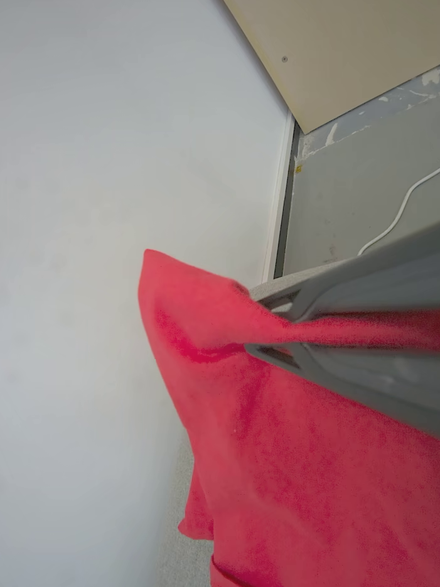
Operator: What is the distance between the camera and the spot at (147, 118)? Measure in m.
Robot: The camera is 0.491m from the spot at (147, 118).
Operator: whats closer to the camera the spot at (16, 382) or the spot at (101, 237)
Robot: The spot at (16, 382) is the nearer one.
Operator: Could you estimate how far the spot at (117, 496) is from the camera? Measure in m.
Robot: Estimated at 0.358m.
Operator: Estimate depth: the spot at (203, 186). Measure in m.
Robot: Its depth is about 0.547m.
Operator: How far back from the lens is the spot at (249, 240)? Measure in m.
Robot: The spot at (249, 240) sits about 0.606m away.
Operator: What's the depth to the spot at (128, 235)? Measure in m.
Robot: Somewhere near 0.433m.
